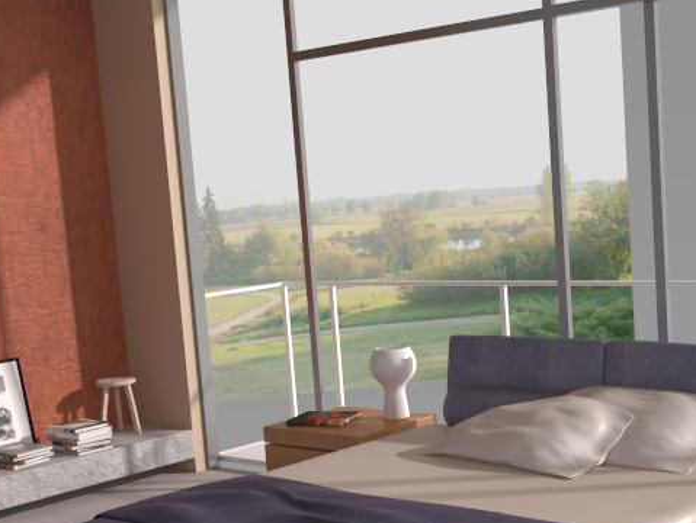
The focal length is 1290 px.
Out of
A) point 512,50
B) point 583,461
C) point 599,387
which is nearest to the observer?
point 583,461

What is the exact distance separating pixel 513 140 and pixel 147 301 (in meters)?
18.0

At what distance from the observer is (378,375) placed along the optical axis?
6056mm

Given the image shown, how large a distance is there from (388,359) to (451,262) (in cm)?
1934

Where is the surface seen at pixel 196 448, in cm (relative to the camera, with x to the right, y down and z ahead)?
(-93, 115, 788)

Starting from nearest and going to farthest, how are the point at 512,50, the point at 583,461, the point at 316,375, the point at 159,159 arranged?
the point at 583,461
the point at 316,375
the point at 159,159
the point at 512,50

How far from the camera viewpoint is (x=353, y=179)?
81.9ft

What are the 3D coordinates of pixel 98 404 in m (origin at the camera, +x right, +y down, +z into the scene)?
(-1.57, 0.90, 8.05)

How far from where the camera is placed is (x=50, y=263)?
308 inches

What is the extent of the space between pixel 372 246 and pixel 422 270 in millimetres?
1091

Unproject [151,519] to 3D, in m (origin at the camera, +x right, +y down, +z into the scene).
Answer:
(-0.68, 0.89, 4.43)

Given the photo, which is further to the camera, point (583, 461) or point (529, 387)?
point (529, 387)

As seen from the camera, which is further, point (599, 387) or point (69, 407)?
point (69, 407)

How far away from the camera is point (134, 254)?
806cm

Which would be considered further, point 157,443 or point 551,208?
point 551,208

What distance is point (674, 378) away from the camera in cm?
517

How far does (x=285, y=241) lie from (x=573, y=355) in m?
19.5

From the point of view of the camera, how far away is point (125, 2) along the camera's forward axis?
310 inches

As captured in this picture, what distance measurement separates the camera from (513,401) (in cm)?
549

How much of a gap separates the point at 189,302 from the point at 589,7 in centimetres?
320

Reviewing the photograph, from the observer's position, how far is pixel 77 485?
724 centimetres

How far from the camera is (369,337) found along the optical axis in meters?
25.2

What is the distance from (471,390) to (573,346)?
499mm
